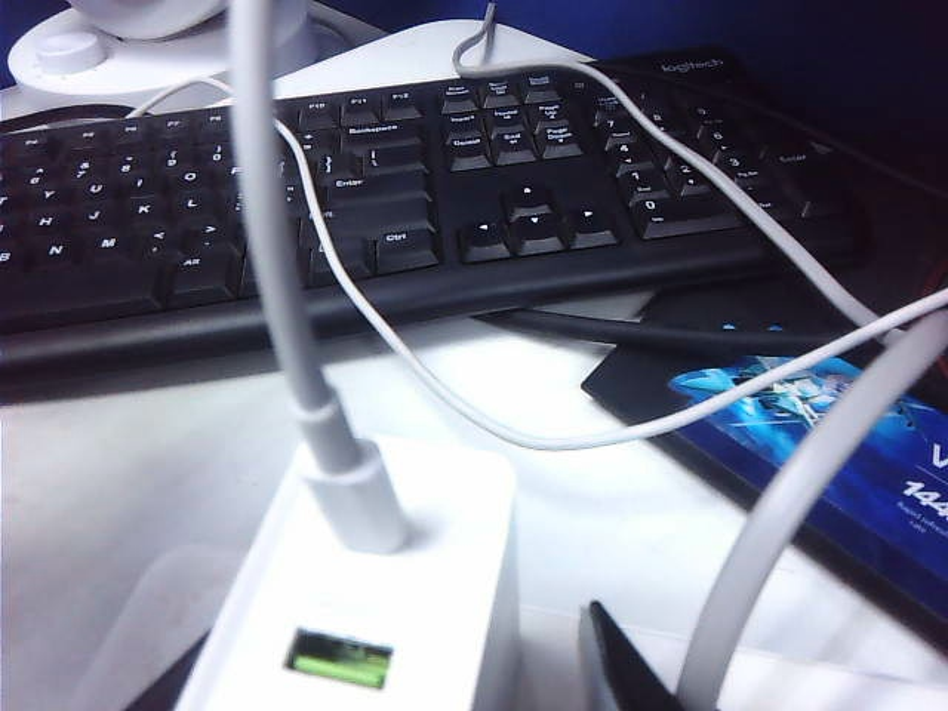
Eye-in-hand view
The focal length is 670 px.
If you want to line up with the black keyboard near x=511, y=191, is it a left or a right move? right
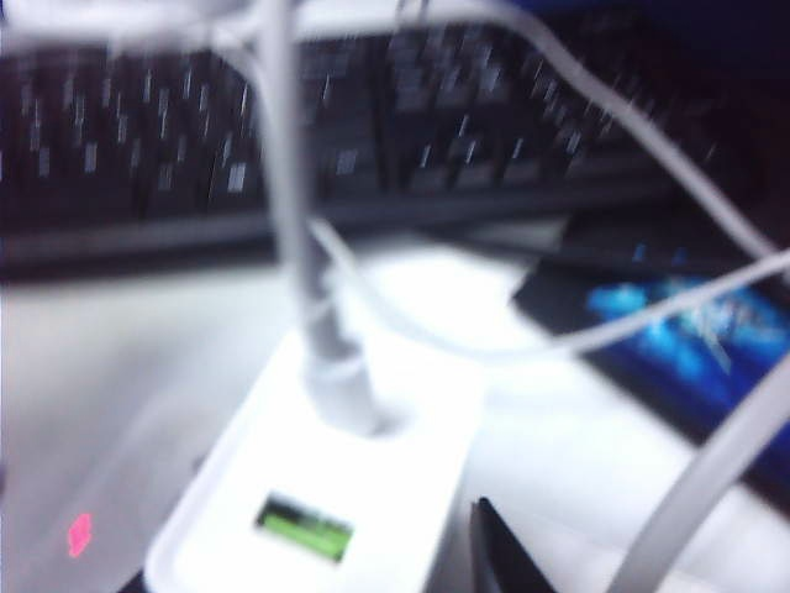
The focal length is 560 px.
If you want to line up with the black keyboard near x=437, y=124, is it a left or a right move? right
